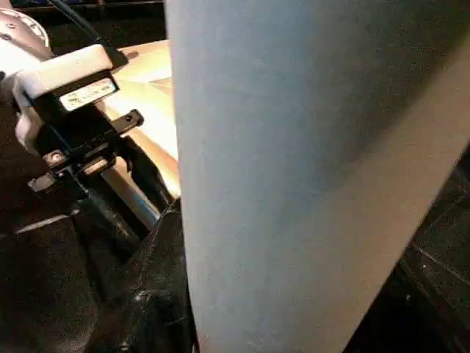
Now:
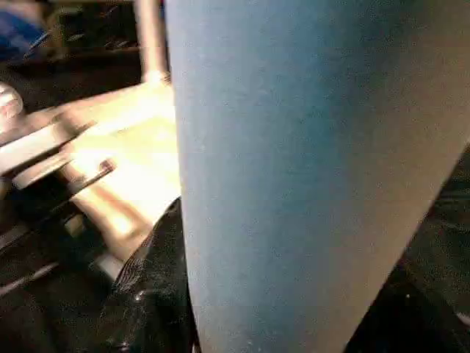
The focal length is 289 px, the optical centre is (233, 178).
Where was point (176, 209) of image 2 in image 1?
on the gripper
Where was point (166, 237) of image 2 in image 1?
on the gripper
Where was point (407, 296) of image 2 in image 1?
on the gripper
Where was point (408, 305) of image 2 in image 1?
on the gripper
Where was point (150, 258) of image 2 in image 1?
on the gripper
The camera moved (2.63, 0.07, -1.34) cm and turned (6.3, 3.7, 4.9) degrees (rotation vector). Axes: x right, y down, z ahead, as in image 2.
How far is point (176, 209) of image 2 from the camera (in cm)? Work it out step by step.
Match in image 1: it moves with the camera, so can't triangulate
Depth ≈ 8.7 cm
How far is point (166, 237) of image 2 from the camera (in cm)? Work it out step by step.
Match in image 1: it moves with the camera, so can't triangulate
Depth ≈ 7.7 cm
